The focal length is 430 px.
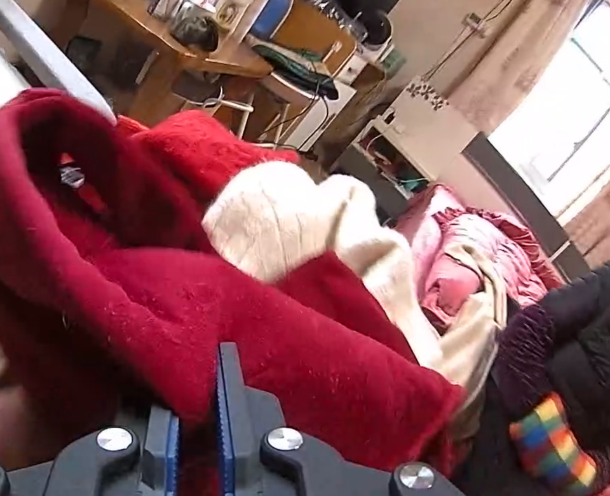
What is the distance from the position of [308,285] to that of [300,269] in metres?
0.02

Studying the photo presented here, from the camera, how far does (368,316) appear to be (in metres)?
0.32

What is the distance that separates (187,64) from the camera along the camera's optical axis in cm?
96.3

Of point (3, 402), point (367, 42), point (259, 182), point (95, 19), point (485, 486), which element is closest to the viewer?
point (3, 402)

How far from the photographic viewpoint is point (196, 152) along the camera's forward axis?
0.40 meters

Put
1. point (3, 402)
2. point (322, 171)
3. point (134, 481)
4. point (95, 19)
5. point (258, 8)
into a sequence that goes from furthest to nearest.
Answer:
point (322, 171) → point (258, 8) → point (95, 19) → point (3, 402) → point (134, 481)

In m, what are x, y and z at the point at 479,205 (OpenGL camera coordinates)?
(1.138, 0.257, -2.635)

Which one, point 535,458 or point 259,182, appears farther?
point 535,458

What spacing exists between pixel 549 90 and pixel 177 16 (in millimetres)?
2526

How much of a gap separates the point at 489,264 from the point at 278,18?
1.41m

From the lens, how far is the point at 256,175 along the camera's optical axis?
15.57 inches

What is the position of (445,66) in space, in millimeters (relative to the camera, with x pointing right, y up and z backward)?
(1009, 1188, -2657)

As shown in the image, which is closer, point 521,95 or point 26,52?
point 26,52

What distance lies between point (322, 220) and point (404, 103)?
2.57 m

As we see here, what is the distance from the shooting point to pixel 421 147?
8.953 feet

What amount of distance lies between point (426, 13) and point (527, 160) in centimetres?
117.5

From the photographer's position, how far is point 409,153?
8.833 ft

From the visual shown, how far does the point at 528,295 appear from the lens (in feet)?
6.16

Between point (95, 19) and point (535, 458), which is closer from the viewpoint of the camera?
point (535, 458)

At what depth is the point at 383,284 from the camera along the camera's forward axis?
1.264ft

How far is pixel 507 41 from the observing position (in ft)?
7.89

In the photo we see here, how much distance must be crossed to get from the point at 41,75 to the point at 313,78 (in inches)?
49.80

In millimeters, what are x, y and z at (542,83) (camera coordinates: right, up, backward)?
(1665, 1050, -2458)
